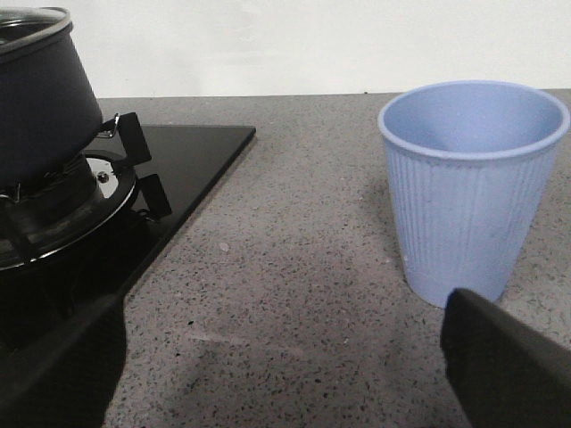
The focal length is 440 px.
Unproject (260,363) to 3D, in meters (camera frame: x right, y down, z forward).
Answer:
(-0.015, 0.085, 0.235)

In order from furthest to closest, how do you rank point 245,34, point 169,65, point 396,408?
point 169,65, point 245,34, point 396,408

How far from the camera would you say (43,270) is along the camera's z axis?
0.320 m

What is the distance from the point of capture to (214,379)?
0.231 metres

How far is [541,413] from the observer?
0.078 meters

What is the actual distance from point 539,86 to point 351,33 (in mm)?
206

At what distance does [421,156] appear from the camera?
18.3cm

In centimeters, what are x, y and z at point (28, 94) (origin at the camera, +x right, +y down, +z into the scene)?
(-17.3, -7.3, 29.2)

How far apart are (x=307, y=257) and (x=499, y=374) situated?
209mm

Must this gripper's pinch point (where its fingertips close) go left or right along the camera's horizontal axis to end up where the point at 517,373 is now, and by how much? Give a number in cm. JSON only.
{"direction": "right", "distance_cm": 4.4}

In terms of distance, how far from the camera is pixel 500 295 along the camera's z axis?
247 mm

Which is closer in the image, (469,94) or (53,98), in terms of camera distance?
(469,94)

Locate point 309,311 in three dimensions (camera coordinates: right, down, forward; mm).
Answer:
(12, 63, 259)

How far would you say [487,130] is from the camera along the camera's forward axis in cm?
23.0

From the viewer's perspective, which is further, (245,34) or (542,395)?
(245,34)

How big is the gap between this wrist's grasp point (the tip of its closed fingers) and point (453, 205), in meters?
0.105

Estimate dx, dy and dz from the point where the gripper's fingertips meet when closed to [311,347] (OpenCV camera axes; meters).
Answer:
(0.012, 0.046, 0.121)

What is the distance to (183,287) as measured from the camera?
0.293 m

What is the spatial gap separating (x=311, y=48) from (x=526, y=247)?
1.105 ft

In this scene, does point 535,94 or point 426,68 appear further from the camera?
point 426,68

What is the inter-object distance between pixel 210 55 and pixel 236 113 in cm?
9.1

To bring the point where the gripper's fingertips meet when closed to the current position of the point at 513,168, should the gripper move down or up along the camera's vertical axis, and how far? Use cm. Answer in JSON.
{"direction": "up", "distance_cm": 4.6}

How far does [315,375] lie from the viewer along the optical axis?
0.224 meters

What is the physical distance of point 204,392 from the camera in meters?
0.226

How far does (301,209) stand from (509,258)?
165 mm

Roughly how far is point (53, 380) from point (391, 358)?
0.178 meters

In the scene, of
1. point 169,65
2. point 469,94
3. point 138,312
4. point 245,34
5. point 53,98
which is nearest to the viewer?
point 469,94
